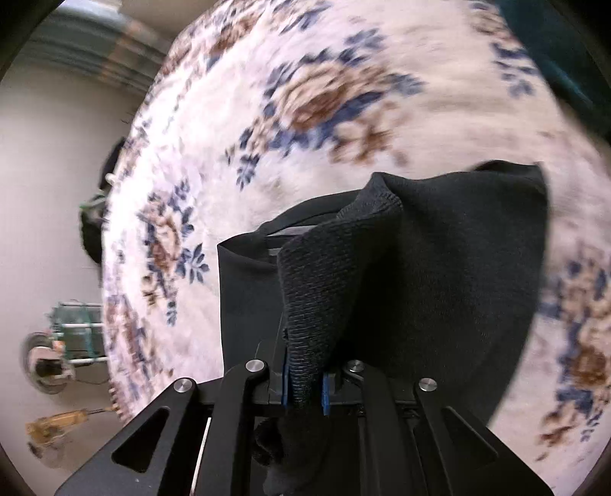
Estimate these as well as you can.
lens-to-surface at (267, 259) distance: 232 mm
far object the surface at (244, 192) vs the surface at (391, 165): The surface at (244, 192)
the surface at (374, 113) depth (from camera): 215 mm
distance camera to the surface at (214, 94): 354 mm
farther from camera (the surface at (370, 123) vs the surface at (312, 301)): The surface at (370, 123)
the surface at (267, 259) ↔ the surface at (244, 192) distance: 105 mm
